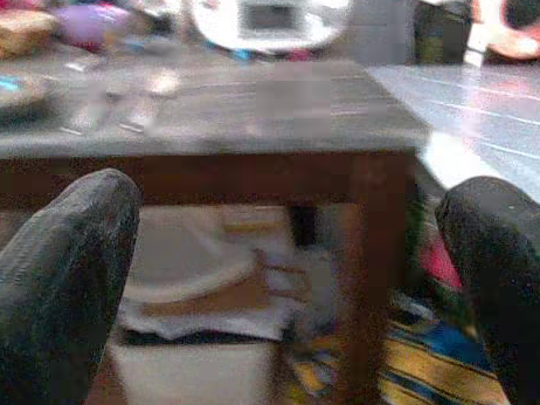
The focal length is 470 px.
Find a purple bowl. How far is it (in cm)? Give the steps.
Position in the image: (83, 22)
Edges: (60, 26), (123, 26)
Size in the image = 123 − 60 = 63 px
Real size ≈ 11.5 cm
Distance = focal length × real size / size in the image = 470 × 11.5 / 63 = 85.8 cm
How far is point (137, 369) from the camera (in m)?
0.90
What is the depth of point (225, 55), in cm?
83.1
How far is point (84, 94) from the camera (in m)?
0.59
